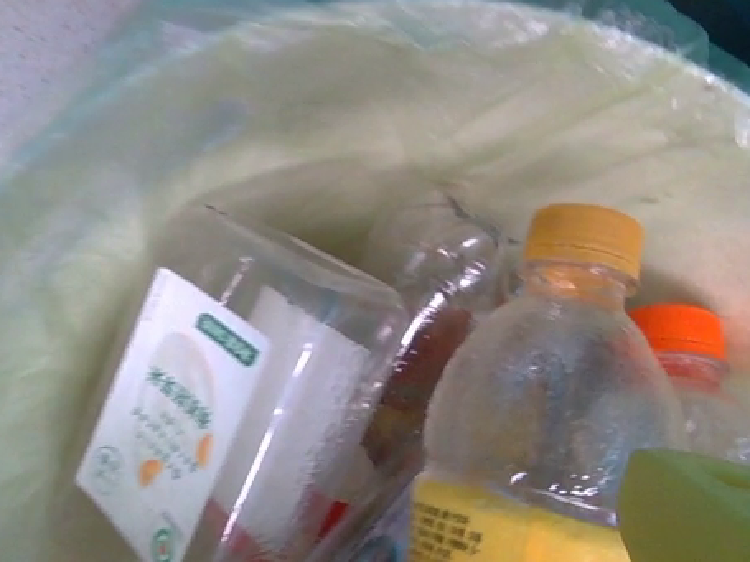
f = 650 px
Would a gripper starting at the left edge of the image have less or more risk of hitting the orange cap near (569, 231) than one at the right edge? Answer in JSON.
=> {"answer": "less"}
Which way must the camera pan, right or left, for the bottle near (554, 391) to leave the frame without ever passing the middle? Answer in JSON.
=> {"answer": "left"}
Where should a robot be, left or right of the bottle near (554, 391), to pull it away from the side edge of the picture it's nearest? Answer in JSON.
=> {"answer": "left"}
